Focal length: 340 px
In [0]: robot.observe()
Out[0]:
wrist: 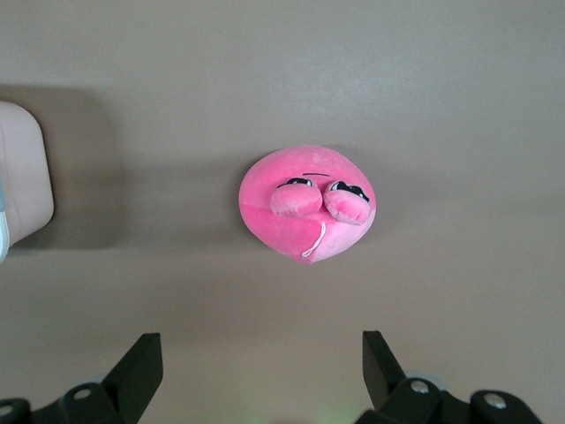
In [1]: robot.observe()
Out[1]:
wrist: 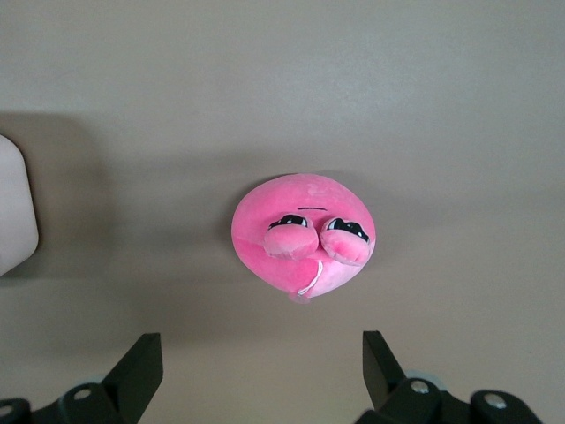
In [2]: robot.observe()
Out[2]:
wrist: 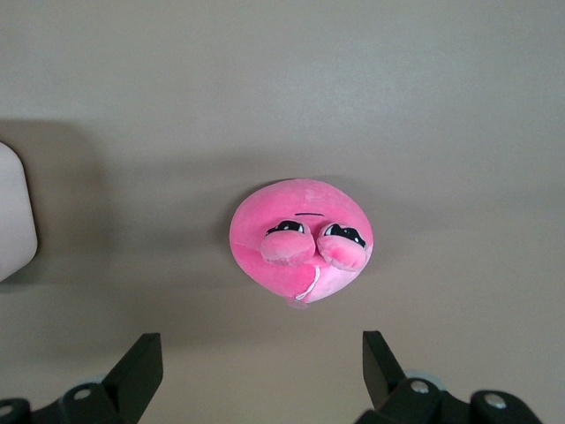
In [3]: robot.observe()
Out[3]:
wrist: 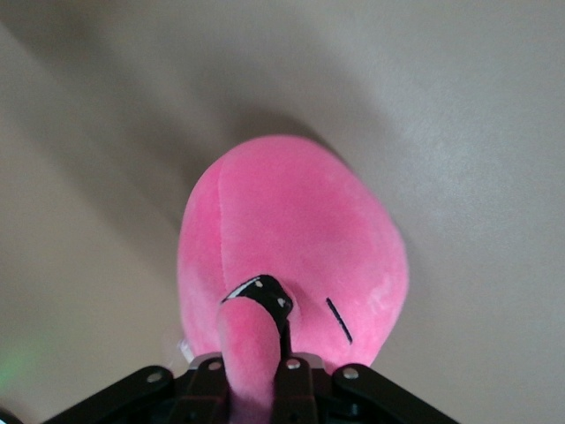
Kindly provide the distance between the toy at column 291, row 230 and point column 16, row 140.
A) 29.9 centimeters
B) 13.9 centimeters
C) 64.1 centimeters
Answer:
A
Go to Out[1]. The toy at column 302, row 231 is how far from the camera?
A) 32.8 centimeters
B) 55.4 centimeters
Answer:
A
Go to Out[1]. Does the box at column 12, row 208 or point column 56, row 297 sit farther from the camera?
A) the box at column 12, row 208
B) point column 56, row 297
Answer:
B
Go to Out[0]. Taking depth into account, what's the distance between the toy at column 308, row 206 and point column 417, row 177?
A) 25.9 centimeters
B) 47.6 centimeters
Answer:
A
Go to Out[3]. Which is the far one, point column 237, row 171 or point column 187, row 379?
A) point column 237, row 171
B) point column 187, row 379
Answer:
A
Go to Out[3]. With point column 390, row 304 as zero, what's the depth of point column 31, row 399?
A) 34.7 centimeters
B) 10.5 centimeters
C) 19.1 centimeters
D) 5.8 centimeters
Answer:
C
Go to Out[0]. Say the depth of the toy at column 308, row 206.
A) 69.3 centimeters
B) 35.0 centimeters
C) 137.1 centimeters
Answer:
B
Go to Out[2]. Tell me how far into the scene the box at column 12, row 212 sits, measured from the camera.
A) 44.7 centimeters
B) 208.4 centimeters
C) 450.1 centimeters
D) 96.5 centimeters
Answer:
A
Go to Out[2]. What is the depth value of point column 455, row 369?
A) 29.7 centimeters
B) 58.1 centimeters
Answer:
B
